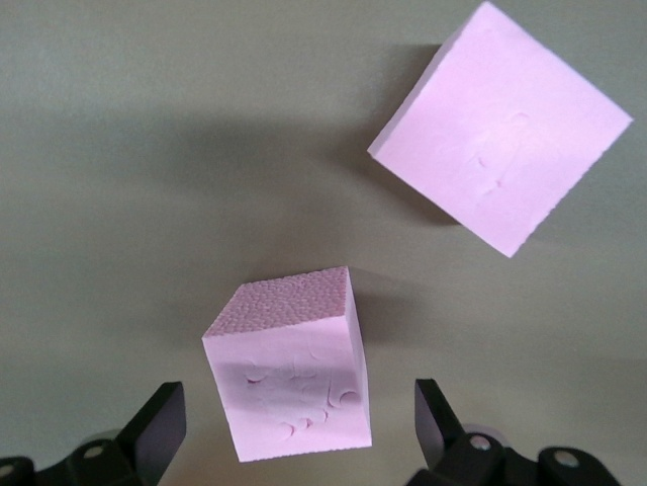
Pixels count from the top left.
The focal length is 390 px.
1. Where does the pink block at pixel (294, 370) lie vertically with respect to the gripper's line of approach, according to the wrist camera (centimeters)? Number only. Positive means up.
0.9
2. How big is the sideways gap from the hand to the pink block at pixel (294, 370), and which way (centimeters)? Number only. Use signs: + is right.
-0.2
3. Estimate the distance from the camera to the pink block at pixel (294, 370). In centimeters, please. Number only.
15.9
